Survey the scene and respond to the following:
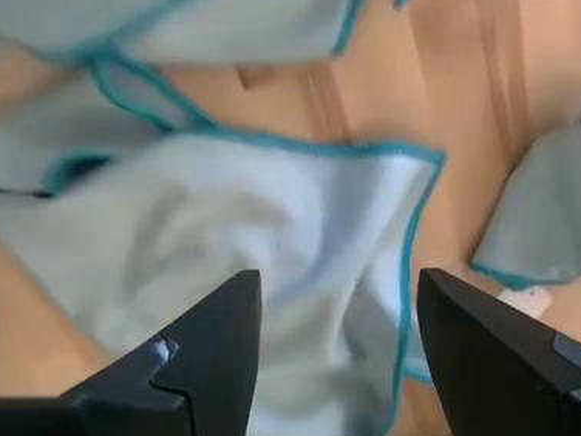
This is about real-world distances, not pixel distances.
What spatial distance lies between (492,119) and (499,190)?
0.144 feet

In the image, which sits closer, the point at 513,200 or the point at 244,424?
the point at 244,424

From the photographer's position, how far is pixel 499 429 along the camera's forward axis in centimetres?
7.4

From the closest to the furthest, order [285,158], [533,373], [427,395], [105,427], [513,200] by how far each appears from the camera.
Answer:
[105,427], [533,373], [285,158], [513,200], [427,395]

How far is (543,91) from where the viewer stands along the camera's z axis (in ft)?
0.894

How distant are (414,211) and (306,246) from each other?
0.227ft

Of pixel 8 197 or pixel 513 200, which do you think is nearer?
pixel 8 197

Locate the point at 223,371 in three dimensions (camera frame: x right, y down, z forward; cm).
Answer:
(-0.9, 2.1, 7.0)

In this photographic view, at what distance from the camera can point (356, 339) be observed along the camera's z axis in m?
0.272

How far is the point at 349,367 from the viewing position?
27.9 cm

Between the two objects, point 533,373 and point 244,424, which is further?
point 244,424

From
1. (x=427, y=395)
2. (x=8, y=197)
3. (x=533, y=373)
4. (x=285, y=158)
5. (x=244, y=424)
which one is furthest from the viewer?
(x=427, y=395)

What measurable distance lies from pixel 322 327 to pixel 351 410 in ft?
0.242

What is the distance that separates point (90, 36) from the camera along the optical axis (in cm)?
18.8

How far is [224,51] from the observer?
224mm

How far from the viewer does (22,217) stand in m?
0.218

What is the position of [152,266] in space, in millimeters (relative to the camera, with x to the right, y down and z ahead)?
(-66, 23, 245)

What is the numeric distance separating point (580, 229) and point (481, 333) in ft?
0.729

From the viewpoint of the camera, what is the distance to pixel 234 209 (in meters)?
0.235

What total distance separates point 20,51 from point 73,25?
0.155 ft

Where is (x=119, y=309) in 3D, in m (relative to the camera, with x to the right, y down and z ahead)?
(-0.085, 0.046, 0.254)

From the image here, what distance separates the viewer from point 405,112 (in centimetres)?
26.0

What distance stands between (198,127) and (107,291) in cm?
9.2
